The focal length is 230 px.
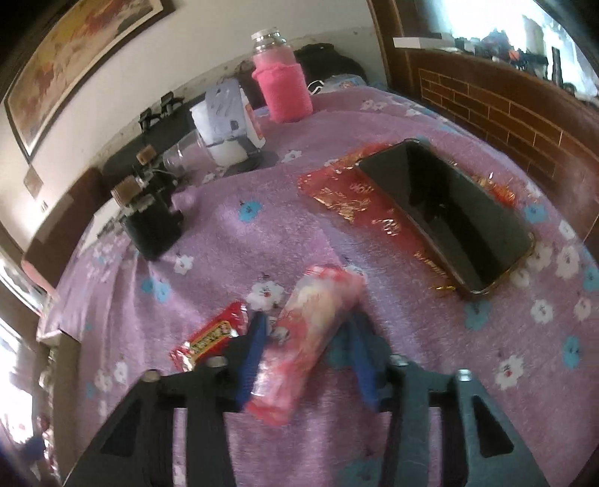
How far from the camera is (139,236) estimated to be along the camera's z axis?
199 millimetres

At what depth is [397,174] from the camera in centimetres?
17.5

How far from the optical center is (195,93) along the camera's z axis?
1.08 metres

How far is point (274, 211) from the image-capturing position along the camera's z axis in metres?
0.19

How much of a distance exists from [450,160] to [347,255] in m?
0.14

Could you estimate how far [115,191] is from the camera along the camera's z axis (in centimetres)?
18.2

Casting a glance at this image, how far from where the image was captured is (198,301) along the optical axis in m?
0.17

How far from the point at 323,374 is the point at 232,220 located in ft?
0.51

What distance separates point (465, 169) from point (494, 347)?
0.489 ft

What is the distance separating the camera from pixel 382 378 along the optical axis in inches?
2.77

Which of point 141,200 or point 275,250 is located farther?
point 141,200

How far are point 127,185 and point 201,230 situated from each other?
10.4cm

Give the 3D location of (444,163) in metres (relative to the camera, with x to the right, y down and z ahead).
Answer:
(0.122, -0.083, 0.164)

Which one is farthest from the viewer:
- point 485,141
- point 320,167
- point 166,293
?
point 485,141

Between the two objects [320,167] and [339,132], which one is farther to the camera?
[339,132]

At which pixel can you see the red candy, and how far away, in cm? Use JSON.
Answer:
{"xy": [210, 339], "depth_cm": 12.5}

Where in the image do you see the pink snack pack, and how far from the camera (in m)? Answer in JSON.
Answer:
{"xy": [307, 337], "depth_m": 0.112}

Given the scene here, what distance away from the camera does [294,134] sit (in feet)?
0.98

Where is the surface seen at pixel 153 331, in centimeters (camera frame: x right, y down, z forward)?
(-13.3, 6.4, 16.2)

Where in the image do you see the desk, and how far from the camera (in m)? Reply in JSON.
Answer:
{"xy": [225, 255], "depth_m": 0.187}
